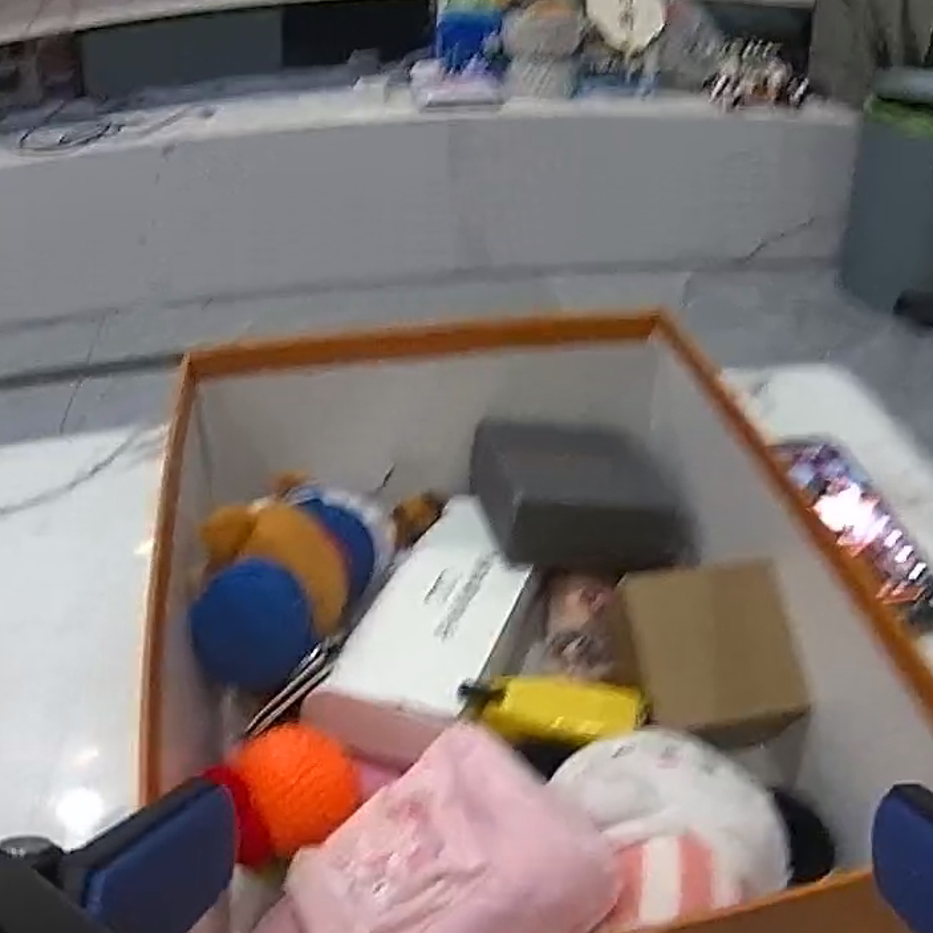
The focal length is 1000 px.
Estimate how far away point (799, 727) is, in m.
0.340
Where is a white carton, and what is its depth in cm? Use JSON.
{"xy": [441, 620], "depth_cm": 36.7}
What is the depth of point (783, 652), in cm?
34.1
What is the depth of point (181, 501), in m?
0.344
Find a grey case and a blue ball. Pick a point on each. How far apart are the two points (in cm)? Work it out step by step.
Grey case: pixel (575, 483), depth ≈ 40.7 cm
Blue ball: pixel (251, 620), depth ≈ 32.8 cm
Difference across the image ≈ 12.2 cm
Depth difference = 40.7 - 32.8 = 7.9 cm
Straight-line distance = sqrt(difference across the image^2 + depth difference^2) = sqrt(12.2^2 + 7.9^2) = 14.5 cm
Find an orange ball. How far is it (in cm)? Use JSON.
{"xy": [297, 778], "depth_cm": 29.1}
